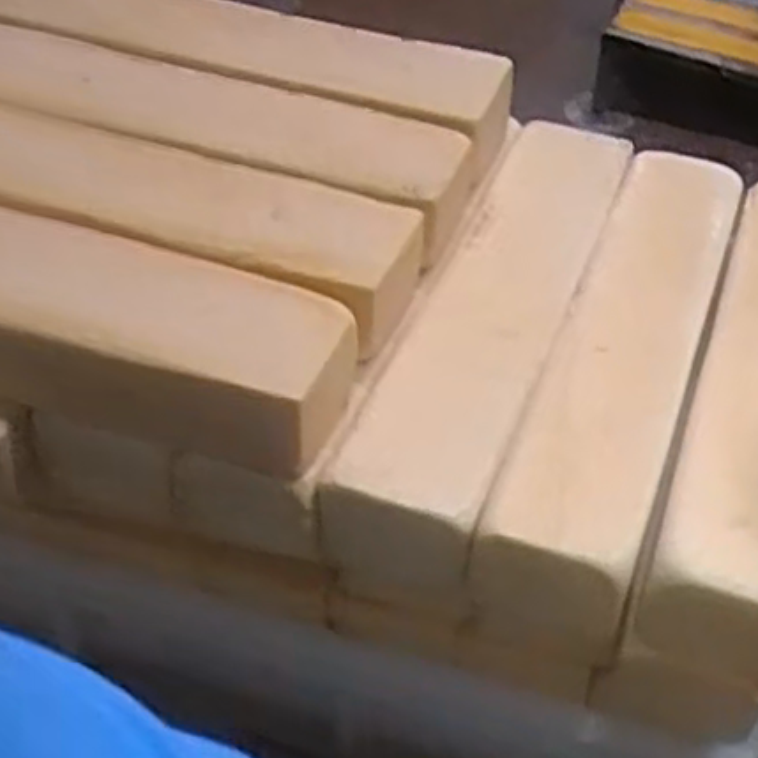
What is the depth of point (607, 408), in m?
0.642
